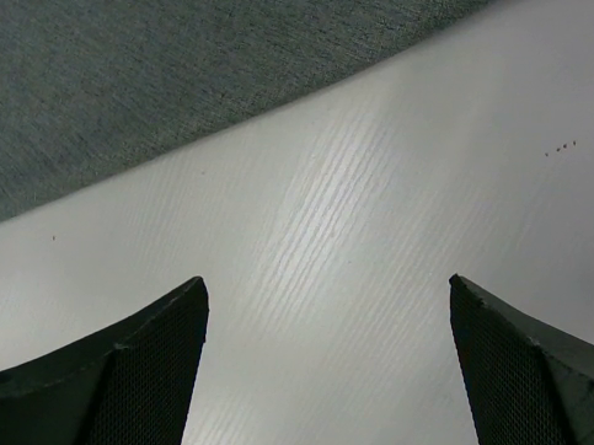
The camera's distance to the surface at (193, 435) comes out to 317 millimeters.
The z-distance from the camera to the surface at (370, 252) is 252 millimeters.
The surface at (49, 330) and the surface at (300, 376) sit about 212 millimeters from each other.
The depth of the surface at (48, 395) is 71 millimeters.
